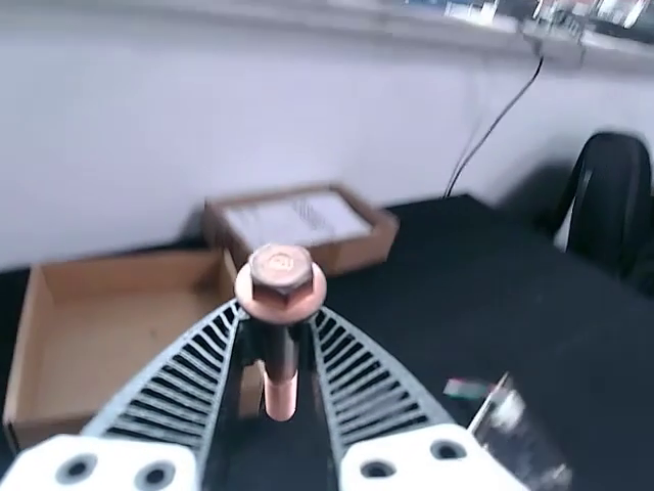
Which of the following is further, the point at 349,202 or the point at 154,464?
the point at 349,202

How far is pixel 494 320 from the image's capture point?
1.852ft

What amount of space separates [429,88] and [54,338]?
0.591 m

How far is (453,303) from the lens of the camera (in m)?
0.577

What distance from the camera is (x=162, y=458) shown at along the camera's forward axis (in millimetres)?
71

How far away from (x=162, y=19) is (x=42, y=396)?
1.159ft

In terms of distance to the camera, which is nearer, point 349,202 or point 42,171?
point 42,171

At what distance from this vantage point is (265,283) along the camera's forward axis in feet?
0.337

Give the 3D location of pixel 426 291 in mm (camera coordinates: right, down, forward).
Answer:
(138, 65, 588)

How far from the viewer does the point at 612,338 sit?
586 mm

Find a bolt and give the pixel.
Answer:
[281,277]

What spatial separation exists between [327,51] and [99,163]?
0.296m

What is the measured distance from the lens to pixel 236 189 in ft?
1.996

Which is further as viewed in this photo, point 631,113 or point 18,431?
point 631,113

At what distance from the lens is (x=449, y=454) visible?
78 millimetres

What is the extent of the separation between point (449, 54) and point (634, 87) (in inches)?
25.23

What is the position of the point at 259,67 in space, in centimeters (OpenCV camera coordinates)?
(-6.7, -19.7, 53.2)

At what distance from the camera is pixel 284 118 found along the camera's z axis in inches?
23.28
